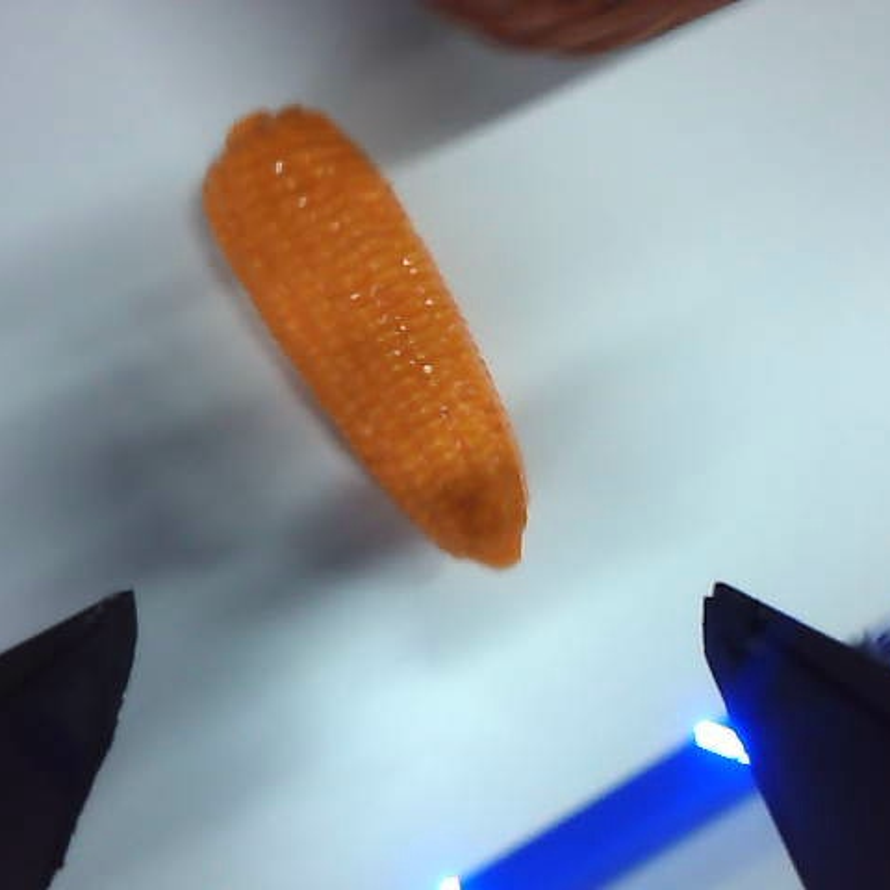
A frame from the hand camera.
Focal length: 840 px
### What is the lateral distance, with direction, from the gripper tips to the orange corn at x=366, y=329, in millimeters? Reply in plain English.
Roughly 15 millimetres to the left.

### distance from camera to the orange corn at x=366, y=329, in millimeters? Reply in plain English.
214 millimetres from the camera.

